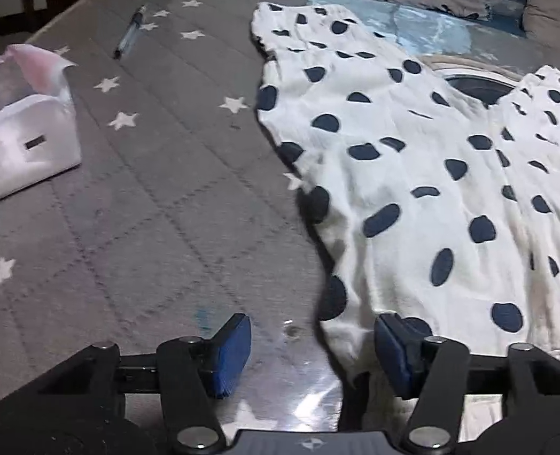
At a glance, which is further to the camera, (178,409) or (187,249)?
(187,249)

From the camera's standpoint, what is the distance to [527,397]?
0.064 meters

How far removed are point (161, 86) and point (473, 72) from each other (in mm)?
340

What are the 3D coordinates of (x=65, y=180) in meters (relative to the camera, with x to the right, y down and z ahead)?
(-0.146, -0.031, 0.239)

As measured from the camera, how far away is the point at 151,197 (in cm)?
23.4

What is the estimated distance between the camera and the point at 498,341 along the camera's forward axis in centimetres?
16.2

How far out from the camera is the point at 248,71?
13.35 inches

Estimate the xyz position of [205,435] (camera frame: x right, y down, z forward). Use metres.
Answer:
(-0.014, 0.036, 0.062)

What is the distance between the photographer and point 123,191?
236mm

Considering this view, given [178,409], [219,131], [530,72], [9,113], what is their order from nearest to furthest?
[178,409] < [9,113] < [219,131] < [530,72]

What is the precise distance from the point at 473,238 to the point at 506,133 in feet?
0.513

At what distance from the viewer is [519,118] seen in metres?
0.330

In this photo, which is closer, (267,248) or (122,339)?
(122,339)

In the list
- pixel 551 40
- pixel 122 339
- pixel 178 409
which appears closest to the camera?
pixel 178 409

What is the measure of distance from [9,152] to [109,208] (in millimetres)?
82

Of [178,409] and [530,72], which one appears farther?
[530,72]

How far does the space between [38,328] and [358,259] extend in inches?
6.76

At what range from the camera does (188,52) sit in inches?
14.21

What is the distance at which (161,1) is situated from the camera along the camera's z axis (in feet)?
1.548

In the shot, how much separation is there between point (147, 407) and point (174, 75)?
28.1cm

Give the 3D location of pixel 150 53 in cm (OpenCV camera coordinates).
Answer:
(-13.3, -17.4, 35.8)

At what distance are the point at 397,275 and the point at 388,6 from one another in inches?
19.60

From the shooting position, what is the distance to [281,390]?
16.5cm
